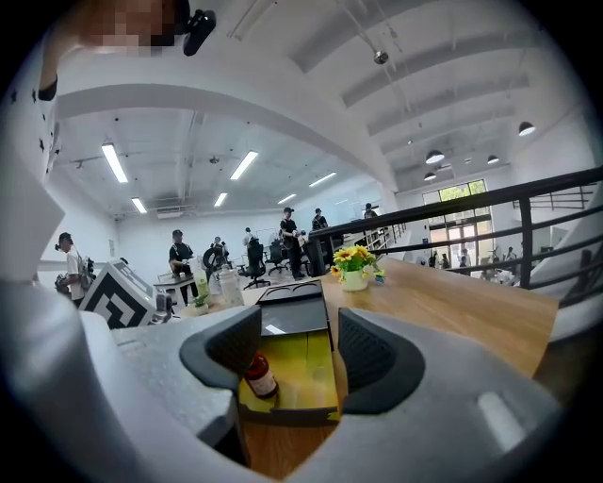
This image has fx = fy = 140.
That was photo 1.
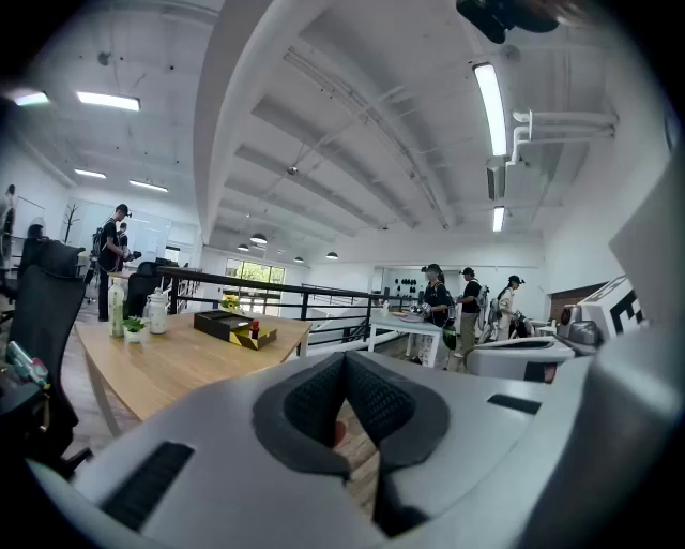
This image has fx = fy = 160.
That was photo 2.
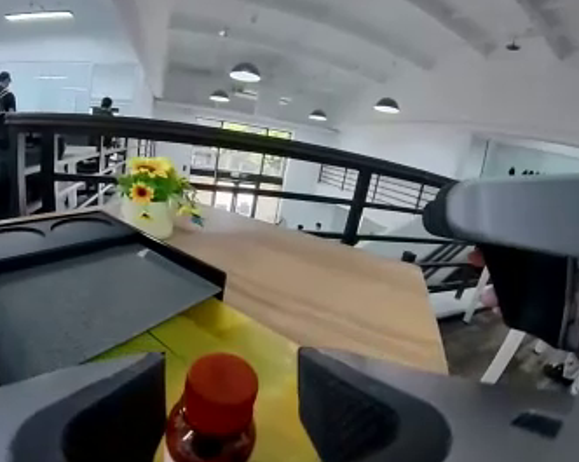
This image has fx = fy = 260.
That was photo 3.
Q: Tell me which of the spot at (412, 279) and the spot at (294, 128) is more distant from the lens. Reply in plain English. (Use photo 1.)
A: It would be the spot at (294, 128).
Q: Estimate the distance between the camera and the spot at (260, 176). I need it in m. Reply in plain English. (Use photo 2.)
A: It's about 3.62 m away.
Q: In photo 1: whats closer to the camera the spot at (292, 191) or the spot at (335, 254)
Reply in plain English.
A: Looks like the spot at (335, 254).
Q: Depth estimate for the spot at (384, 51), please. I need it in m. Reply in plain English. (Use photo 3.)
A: Somewhere near 4.78 m.
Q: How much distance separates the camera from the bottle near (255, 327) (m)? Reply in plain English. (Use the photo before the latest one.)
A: Around 0.68 m.
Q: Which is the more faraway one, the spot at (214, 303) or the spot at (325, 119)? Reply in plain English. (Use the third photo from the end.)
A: The spot at (325, 119), it's more distant.
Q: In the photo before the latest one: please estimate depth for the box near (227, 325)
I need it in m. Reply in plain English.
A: About 0.62 m.
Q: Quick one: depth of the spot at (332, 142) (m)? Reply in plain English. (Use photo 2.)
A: The depth is 2.47 m.
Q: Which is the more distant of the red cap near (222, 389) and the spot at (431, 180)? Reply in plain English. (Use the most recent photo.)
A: Looks like the spot at (431, 180).
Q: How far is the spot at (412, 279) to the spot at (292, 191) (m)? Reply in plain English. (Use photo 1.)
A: Around 6.30 m, point to point.
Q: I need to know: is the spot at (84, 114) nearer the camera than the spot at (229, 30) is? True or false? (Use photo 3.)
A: True
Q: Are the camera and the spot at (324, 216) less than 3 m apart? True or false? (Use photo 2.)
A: False
